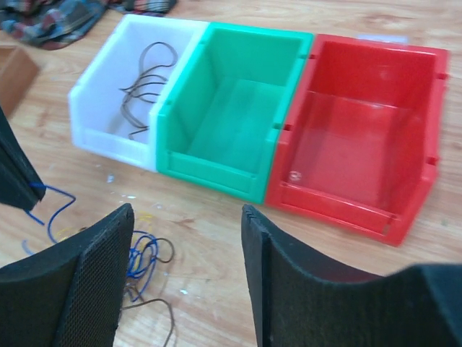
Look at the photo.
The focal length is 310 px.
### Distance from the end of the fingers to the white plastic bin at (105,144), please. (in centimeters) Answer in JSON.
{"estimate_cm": 24.4}

